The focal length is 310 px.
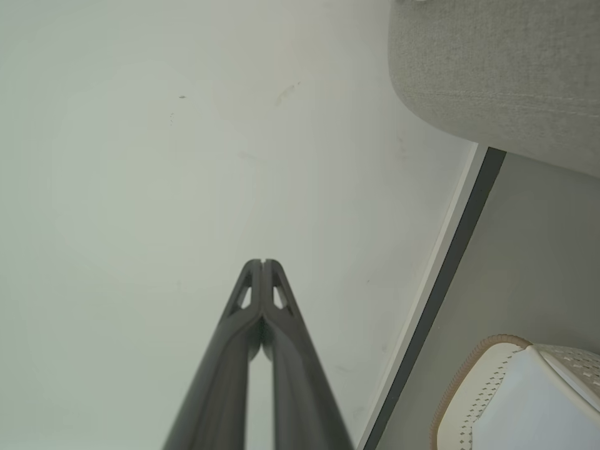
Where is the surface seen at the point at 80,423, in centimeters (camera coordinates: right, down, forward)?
(-60.1, 54.5, 71.1)

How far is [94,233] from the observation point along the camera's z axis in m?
0.534

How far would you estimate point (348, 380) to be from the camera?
0.801 m

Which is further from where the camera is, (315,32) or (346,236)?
(346,236)

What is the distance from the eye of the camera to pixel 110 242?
54.7 cm

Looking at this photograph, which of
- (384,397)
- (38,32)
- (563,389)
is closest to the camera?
(563,389)

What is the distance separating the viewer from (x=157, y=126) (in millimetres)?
489

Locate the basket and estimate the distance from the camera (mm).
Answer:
(586, 369), 358 mm

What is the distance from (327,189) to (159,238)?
33.5cm

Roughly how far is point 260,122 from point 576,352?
56.8 cm

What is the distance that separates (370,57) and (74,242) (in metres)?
0.620

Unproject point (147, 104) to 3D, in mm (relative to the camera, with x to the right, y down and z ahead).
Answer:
(-246, -195, 475)

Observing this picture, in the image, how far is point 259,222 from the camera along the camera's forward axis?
0.586 m

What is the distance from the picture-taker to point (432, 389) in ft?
2.414

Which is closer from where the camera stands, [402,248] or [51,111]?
[51,111]

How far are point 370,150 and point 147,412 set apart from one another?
2.808 ft

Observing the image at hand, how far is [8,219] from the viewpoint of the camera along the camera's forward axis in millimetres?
491

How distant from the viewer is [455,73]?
265 mm
